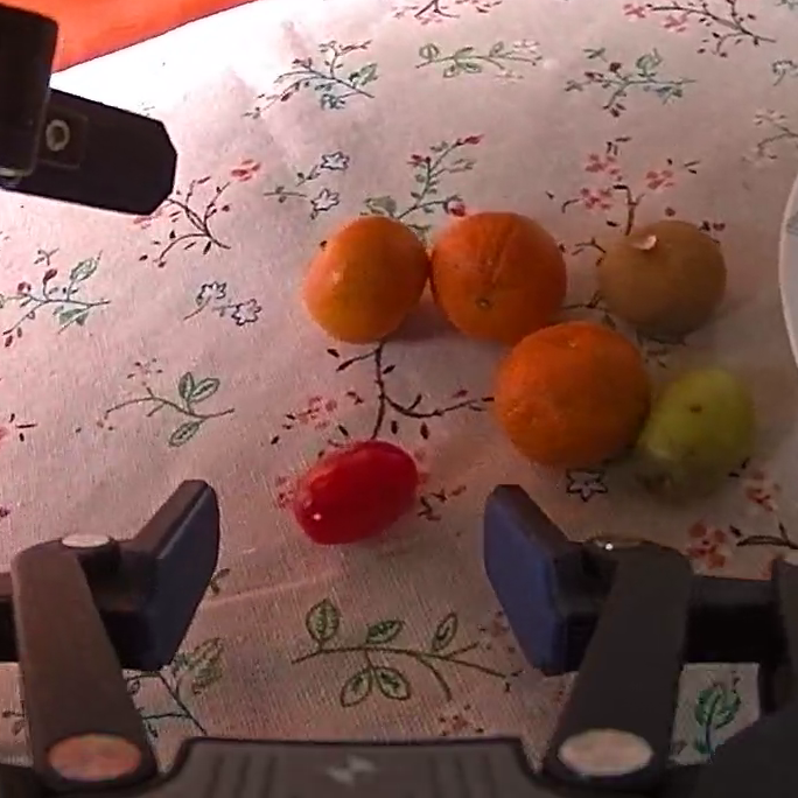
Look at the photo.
### So how far away from us is the small red tomato near x=356, y=492 in this picture, in mm? No need to be exact. Return JSON.
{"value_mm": 175}

### From the camera, how far is the green fruit near x=697, y=428, in mm? No need to be exact. Return JSON.
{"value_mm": 160}

### I'm about to grab the small red tomato near x=356, y=492. How wide is it, in mm? No need to be exact. Return JSON.
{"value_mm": 27}

### How far into the scene is the brown fruit near x=659, y=275, counting from the camera, in mm? No need to be exact. Return JSON.
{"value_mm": 191}

### Please compute the straight-line distance between the green fruit near x=697, y=428 and the small red tomato near x=356, y=492. In mm, please. No need to be exact. Return JSON.
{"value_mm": 70}

